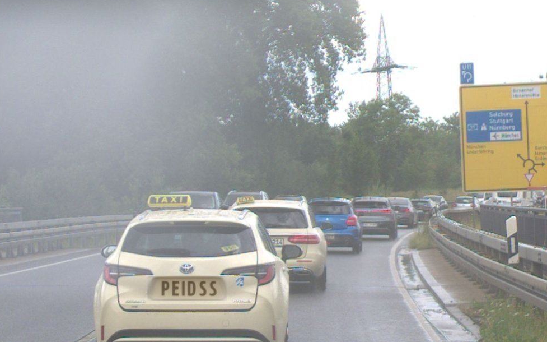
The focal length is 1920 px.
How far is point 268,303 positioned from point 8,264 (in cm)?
2452

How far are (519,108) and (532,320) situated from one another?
59.4m

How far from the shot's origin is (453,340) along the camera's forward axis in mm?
21135

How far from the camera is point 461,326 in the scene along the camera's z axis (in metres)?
23.2

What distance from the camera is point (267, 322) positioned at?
1651 cm

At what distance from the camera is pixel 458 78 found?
8017 centimetres

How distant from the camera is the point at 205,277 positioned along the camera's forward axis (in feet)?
54.1

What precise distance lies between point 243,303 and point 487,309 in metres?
8.85

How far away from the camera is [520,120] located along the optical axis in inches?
3157

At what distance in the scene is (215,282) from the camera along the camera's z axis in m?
16.5

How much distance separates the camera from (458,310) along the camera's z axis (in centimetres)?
2605

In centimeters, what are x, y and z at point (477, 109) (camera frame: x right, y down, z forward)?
(849, -255, 8004)

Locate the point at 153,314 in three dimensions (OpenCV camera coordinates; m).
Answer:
(-1.04, 1.23, 16.51)

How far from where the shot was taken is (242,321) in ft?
54.0

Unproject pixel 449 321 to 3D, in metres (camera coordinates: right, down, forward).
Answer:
(2.20, 1.86, 23.94)
